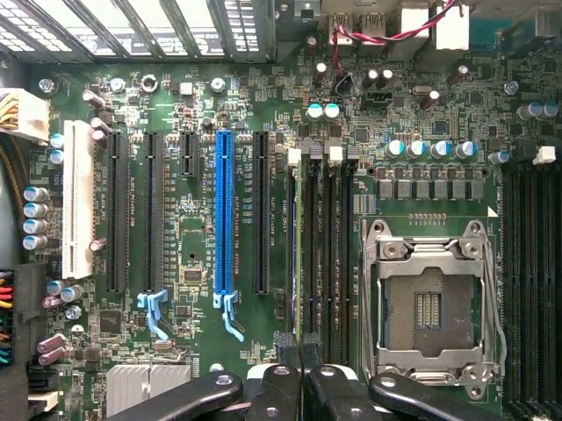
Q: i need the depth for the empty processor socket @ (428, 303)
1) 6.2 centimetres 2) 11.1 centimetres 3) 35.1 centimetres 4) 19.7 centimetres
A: 4
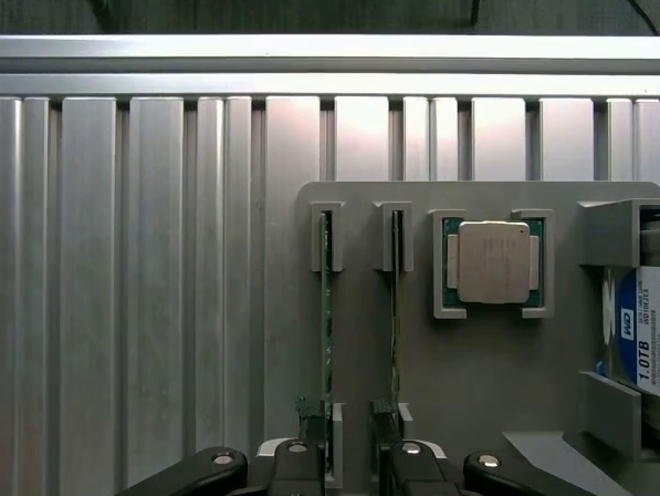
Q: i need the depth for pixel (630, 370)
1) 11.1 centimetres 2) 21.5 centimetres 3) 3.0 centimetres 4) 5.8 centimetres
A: 2
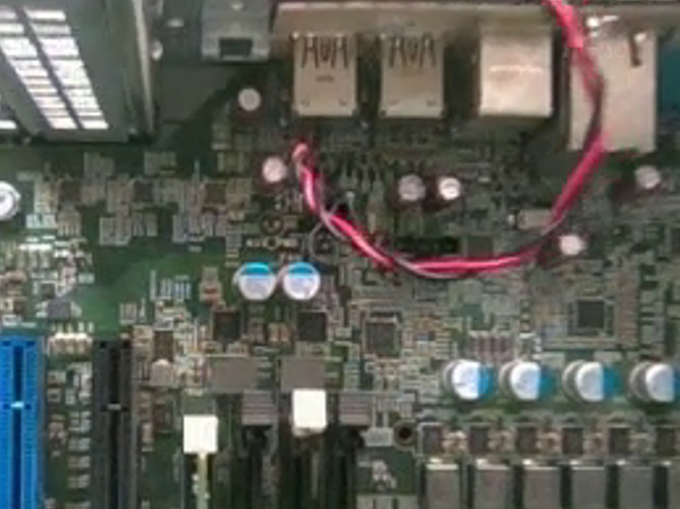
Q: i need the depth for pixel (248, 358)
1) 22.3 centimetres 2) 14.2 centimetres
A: 1
